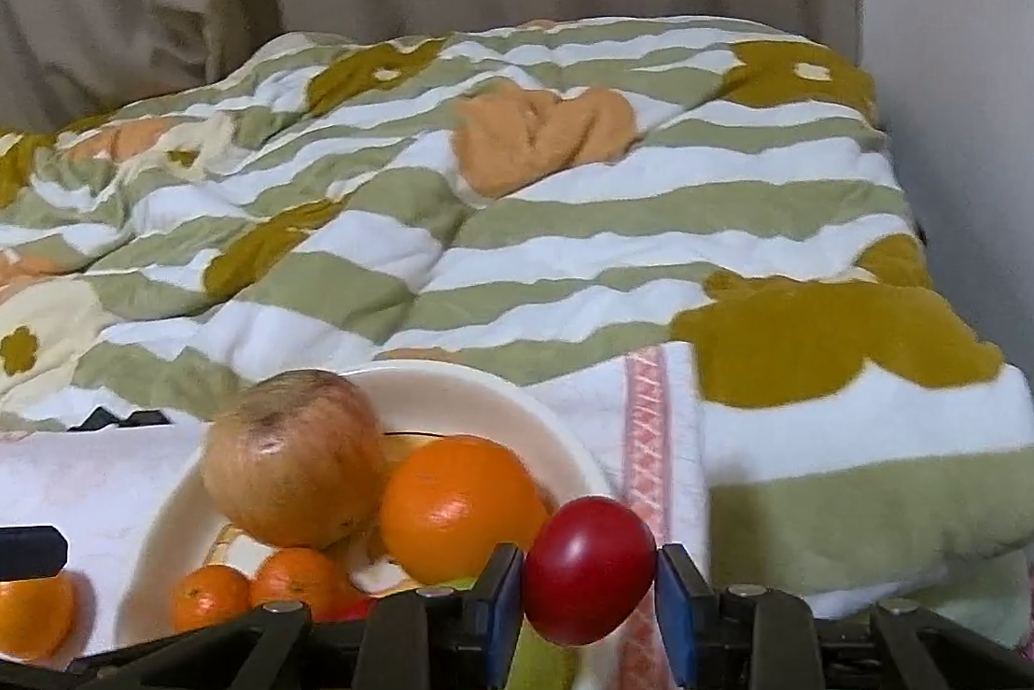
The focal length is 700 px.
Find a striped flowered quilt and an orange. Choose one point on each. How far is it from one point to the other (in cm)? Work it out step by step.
Striped flowered quilt: at (536, 202), depth ≈ 73.7 cm
Orange: at (463, 497), depth ≈ 22.5 cm
Difference across the image ≈ 24.3 cm
Depth difference = 73.7 - 22.5 = 51.2 cm
Total distance = √(difference across the image² + depth difference²) = √(24.3² + 51.2²) = 56.7 cm
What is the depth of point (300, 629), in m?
0.086
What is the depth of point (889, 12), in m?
0.895
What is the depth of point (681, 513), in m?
0.262
